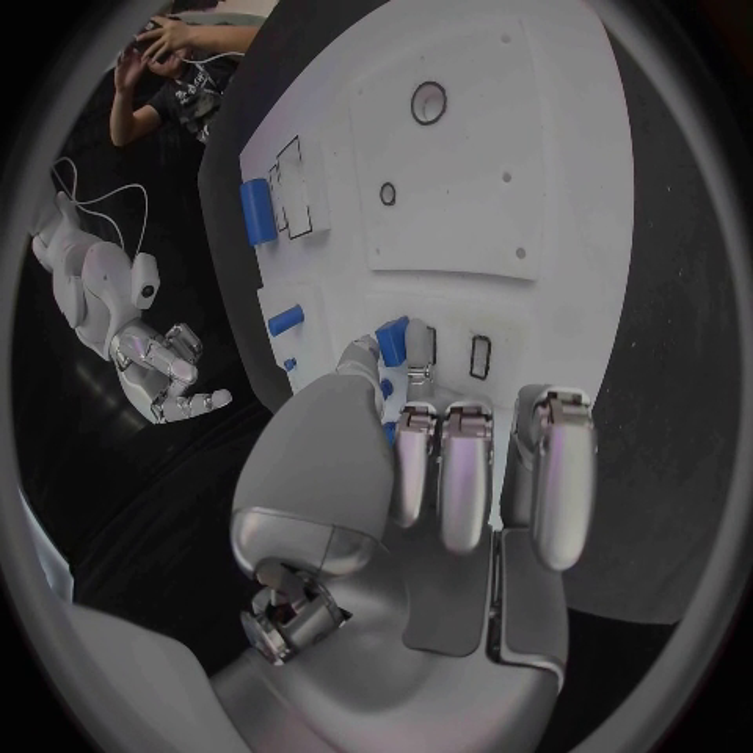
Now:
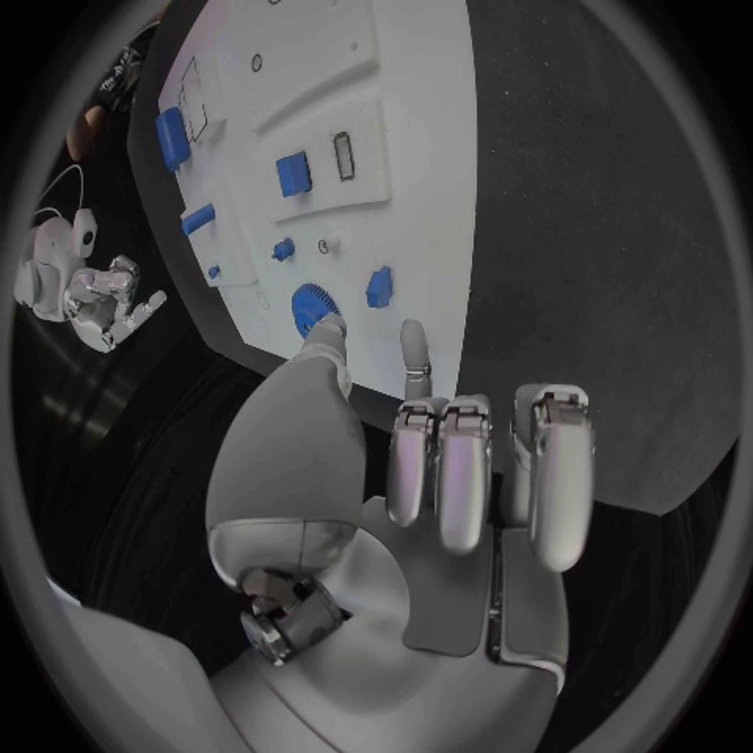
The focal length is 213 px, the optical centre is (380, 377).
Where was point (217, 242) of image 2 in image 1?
[300, 341]
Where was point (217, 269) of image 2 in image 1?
[293, 362]
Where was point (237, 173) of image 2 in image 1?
[337, 290]
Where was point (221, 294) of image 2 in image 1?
[290, 379]
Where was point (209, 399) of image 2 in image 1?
[244, 438]
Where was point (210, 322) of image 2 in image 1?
[266, 383]
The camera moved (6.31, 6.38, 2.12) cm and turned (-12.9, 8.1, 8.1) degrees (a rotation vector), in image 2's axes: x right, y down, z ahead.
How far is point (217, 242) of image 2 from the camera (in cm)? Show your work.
In image 1: (300, 341)
Lens distortion: too large to triangulate
Depth by eye ≈ 20.2 cm
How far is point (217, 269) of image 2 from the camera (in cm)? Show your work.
In image 1: (293, 362)
Lens distortion: too large to triangulate
Depth by eye ≈ 22.9 cm
